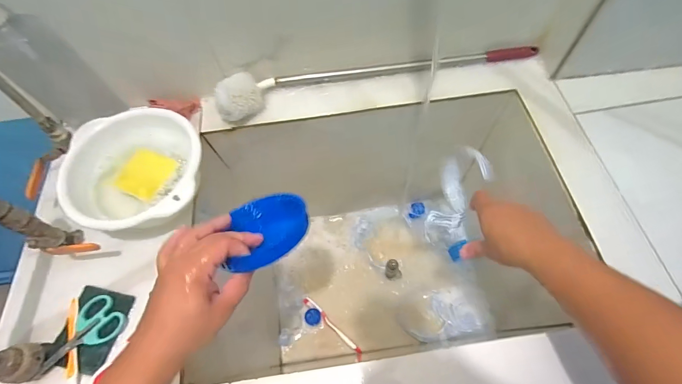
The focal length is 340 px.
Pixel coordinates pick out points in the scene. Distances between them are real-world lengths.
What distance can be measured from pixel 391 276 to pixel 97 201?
25.03 inches

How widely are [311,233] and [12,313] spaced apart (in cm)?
60.9

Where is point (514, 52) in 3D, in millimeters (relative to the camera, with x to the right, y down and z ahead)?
(326, -262, 636)

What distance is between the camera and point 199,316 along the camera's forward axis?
12.61 inches

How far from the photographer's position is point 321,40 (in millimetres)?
678

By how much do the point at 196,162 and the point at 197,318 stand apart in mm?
251

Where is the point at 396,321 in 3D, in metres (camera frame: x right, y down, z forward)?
(0.137, 0.319, 0.835)

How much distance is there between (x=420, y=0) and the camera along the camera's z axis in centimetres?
62.8

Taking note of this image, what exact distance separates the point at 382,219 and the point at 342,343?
1.103 feet

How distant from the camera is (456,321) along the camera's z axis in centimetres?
80.6

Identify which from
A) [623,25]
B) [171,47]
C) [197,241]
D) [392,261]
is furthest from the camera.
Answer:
[623,25]

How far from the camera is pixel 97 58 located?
1.818 feet

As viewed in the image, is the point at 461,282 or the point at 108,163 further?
the point at 461,282

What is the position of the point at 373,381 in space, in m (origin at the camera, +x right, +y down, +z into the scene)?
(0.044, 0.260, 0.464)

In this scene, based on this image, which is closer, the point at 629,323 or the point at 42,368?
the point at 629,323

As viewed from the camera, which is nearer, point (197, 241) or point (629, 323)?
point (629, 323)

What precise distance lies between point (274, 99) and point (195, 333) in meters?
0.45

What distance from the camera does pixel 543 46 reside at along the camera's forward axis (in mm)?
628

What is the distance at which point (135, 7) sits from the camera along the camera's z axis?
0.53m

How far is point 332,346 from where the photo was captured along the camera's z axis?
2.677 ft

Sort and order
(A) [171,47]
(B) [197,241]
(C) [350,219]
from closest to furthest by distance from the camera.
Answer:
1. (B) [197,241]
2. (A) [171,47]
3. (C) [350,219]

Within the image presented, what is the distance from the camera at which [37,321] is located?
0.48 metres

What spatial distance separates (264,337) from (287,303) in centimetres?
9.4
